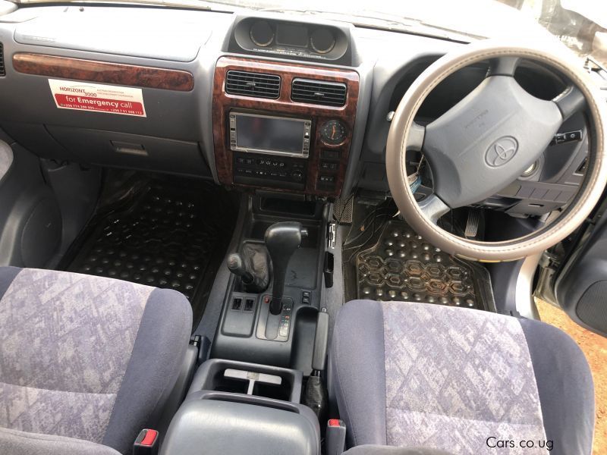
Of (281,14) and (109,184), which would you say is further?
(109,184)

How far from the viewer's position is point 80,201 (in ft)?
6.52

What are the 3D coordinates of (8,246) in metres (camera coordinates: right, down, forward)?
(-1.12, 0.07, 1.61)

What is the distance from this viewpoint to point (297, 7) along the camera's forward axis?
1.48m

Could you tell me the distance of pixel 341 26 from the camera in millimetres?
1207

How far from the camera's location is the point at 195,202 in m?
2.16

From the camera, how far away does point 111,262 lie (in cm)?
189

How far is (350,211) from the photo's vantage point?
2.06m

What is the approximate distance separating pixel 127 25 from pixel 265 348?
1145mm

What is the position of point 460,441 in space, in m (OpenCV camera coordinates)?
(0.37, 0.51, 1.01)

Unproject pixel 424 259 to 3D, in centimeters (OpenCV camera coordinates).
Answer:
(58, 15, 203)

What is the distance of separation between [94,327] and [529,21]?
1.71 meters

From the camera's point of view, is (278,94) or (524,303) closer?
(278,94)

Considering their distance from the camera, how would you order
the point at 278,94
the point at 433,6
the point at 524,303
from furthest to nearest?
1. the point at 524,303
2. the point at 433,6
3. the point at 278,94

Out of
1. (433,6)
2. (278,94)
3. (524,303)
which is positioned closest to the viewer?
(278,94)

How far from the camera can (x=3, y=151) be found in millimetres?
1610

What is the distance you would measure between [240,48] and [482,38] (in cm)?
82

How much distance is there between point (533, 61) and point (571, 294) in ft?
3.69

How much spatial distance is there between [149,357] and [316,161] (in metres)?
0.77

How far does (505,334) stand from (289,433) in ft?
2.13

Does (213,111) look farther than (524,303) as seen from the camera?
No

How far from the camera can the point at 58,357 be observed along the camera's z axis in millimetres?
1049

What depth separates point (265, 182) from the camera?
151 cm
